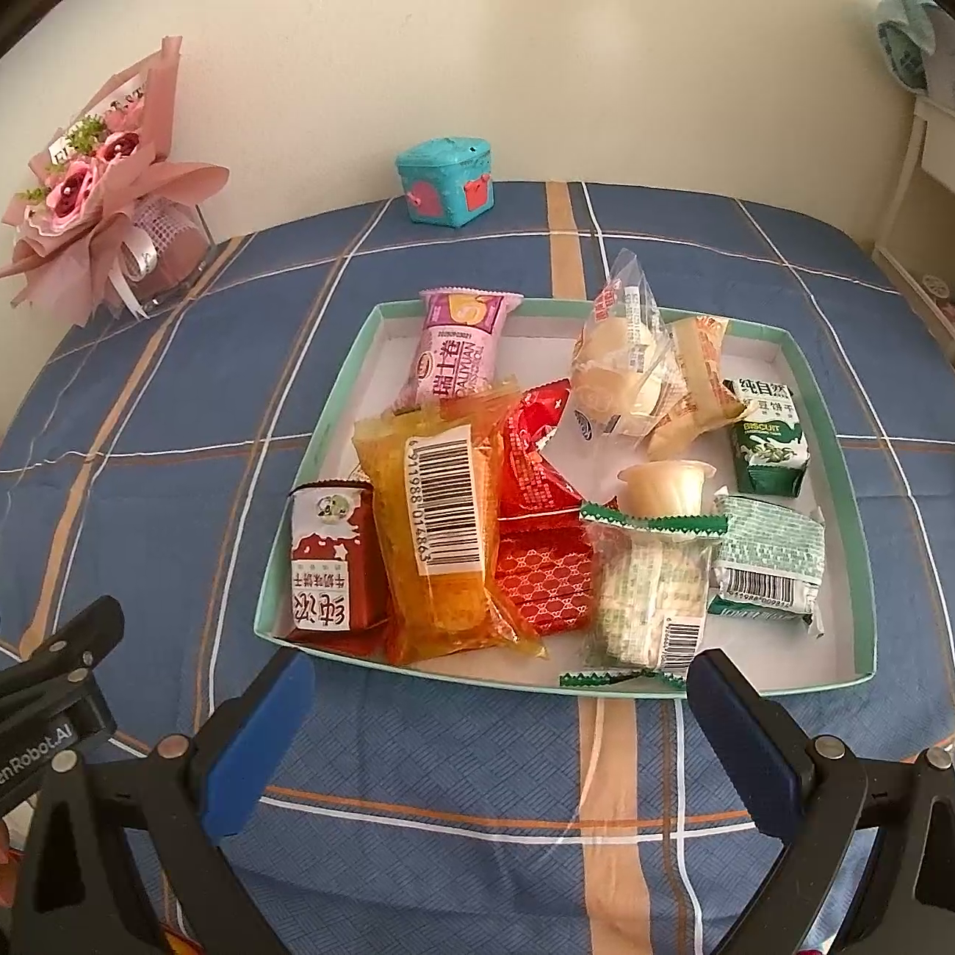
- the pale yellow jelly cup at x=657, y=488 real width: 0.025 m
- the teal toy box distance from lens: 0.334 m
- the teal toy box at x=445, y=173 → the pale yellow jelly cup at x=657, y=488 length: 0.363 m
